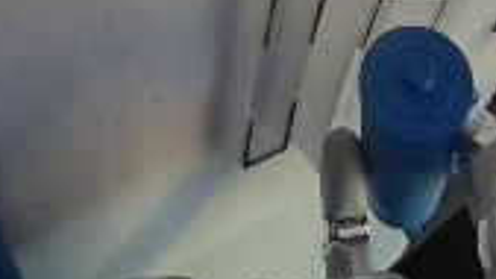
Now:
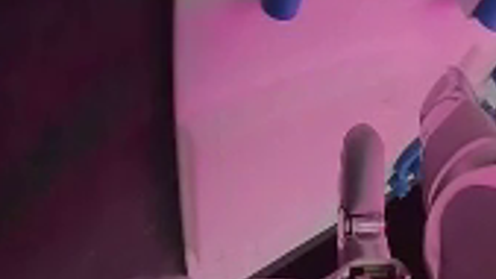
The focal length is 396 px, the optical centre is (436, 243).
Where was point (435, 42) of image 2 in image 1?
[305, 197]
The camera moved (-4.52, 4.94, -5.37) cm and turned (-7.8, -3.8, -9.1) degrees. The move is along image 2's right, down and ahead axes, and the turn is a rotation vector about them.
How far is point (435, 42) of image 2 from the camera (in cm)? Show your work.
Match in image 1: (305, 197)
Lens distortion: too large to triangulate
Estimated depth ≈ 23.7 cm
